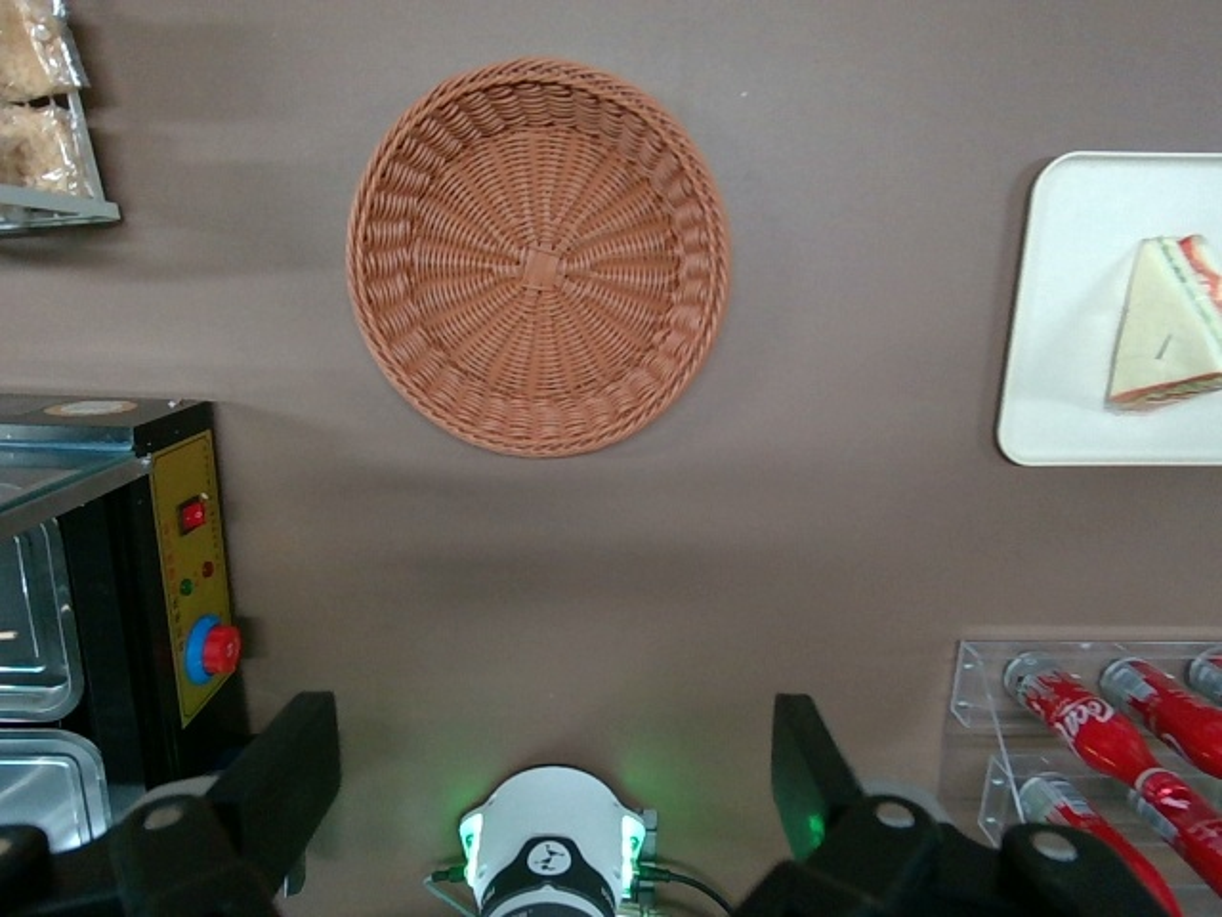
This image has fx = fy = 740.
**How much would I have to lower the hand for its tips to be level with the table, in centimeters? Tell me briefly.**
The drop is 49.7 centimetres.

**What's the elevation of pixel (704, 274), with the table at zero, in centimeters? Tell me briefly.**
Its height is 4.3 centimetres.

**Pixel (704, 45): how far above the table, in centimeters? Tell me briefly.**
Its height is 0.0 centimetres.

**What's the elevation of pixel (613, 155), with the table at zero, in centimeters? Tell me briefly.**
It's 1.7 centimetres up.

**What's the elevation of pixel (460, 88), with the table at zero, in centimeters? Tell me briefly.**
It's 5.6 centimetres up.

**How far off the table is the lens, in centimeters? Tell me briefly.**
The camera is at 64.1 centimetres.

